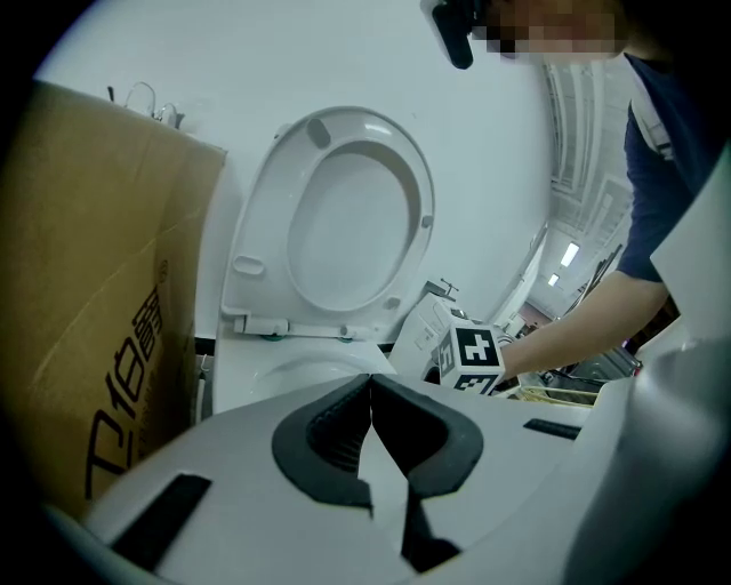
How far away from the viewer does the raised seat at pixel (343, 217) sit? approximately 26.5 cm
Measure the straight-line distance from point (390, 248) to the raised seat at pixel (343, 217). approximately 11.9 cm
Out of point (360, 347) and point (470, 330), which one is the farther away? point (360, 347)
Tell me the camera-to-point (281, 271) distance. approximately 23.2 cm
